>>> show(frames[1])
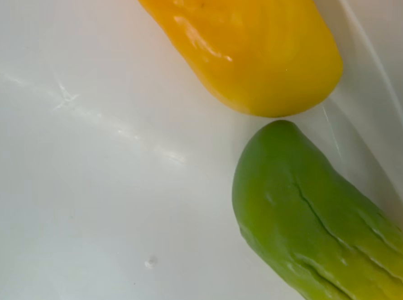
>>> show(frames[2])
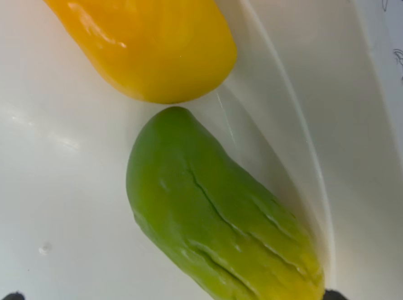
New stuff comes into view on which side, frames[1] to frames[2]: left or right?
right
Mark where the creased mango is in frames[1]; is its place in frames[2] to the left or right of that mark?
left
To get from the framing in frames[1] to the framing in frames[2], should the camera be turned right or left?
right
